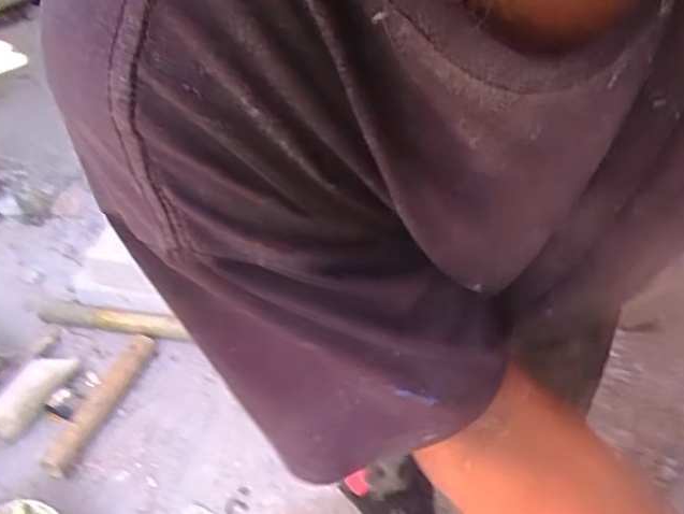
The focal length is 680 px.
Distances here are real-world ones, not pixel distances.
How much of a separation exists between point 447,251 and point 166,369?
1351mm

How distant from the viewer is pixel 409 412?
1.036ft

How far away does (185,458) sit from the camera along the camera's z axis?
4.549 ft

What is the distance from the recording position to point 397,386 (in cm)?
30.3

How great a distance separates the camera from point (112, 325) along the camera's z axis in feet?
5.18

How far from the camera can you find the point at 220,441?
140.2 cm

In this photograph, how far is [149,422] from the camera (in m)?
1.44

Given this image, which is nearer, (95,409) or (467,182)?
(467,182)

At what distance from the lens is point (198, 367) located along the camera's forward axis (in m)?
1.50

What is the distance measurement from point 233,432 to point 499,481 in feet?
3.69

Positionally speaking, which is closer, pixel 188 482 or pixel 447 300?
pixel 447 300

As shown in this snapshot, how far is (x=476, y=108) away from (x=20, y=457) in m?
1.42

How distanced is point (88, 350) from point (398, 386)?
1.39 m

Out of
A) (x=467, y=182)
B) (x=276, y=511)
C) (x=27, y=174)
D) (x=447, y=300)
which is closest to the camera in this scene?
(x=467, y=182)

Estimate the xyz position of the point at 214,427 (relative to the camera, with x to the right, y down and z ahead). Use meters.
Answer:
(-0.264, 0.353, 1.423)

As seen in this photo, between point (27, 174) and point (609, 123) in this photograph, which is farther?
point (27, 174)

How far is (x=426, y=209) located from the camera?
0.787 ft

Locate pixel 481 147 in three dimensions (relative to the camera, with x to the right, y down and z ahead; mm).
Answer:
(46, -36, 221)

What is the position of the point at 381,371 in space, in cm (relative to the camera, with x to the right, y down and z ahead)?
(1.8, 5.0, 29.6)

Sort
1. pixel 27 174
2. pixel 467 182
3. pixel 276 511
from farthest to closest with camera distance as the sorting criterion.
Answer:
pixel 27 174 → pixel 276 511 → pixel 467 182

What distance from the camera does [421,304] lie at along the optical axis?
10.92 inches

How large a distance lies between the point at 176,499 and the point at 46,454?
11.09 inches

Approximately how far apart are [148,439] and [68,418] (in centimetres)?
16.6
